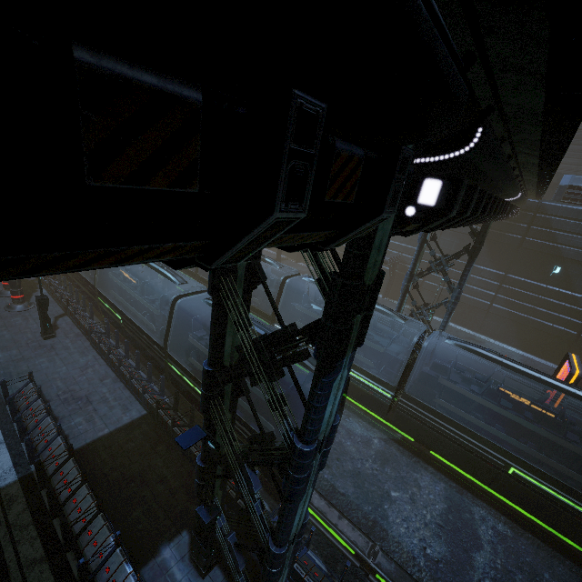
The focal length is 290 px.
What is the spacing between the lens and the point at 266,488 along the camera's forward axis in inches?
459

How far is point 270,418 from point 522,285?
79.0 ft

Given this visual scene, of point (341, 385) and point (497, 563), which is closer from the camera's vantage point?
point (341, 385)

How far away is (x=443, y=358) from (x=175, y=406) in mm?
18656

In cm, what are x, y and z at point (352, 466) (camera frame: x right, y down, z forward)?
(284, 809, 1345)

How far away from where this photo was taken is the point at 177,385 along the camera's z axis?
14.0m

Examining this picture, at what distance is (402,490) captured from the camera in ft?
41.9

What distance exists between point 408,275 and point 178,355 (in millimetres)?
13038

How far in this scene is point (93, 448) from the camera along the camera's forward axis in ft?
36.2

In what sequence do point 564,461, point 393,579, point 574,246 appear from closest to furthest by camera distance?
point 393,579, point 564,461, point 574,246

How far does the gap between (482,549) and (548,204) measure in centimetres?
2338

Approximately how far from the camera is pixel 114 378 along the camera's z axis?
14.4 metres

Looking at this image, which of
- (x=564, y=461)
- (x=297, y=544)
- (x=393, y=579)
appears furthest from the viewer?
(x=564, y=461)

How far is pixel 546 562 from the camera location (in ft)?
36.4

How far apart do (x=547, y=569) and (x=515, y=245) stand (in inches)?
835

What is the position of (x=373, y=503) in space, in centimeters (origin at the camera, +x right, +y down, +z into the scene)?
(340, 878, 1203)

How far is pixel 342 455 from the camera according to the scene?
13.9 metres

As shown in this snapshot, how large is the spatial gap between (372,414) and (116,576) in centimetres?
1271

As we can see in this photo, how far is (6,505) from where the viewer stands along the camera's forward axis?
897 centimetres

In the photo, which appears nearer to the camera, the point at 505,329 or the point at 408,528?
the point at 408,528

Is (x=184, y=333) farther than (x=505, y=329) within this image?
No

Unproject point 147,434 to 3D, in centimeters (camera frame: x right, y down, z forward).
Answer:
(-589, 589, 1196)

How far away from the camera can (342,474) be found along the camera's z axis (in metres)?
13.0
